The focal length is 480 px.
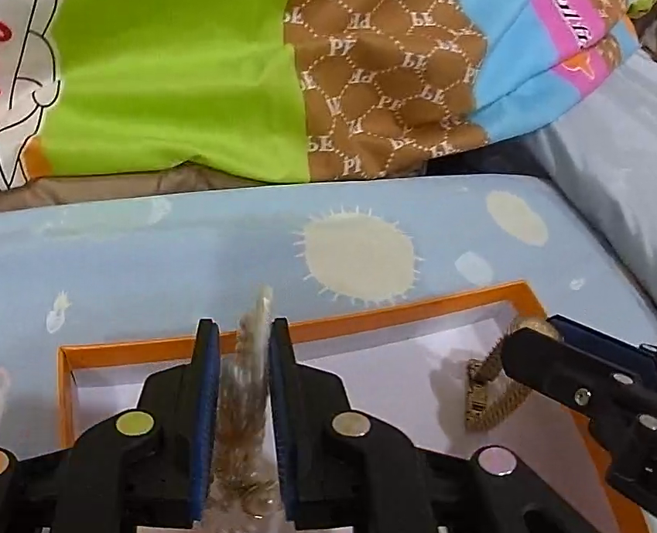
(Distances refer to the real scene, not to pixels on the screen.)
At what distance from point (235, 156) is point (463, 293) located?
0.452ft

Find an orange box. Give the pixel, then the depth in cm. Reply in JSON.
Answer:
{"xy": [395, 402], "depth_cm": 19.5}

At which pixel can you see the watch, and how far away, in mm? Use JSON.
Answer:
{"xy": [493, 387], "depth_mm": 201}

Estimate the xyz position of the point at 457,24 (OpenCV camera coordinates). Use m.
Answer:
(0.098, -0.166, 0.298)

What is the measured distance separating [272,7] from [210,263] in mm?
154

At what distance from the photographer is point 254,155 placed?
25.5cm

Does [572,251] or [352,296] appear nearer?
[352,296]

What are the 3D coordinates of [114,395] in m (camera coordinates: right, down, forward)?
(-0.074, 0.049, 0.155)

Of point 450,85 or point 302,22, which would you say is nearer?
point 302,22

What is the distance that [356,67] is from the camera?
273mm

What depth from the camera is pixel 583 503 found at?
18.3cm

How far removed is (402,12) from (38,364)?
294 millimetres

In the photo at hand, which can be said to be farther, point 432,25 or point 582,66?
point 582,66

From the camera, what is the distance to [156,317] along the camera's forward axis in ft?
0.598

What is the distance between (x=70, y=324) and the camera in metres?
0.165

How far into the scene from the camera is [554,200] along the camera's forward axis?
1.133 feet

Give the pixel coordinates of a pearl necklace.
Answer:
(251, 387)

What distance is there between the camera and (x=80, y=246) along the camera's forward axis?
18.8 centimetres

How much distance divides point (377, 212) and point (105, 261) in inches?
5.85

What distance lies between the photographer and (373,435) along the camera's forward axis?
0.239 feet
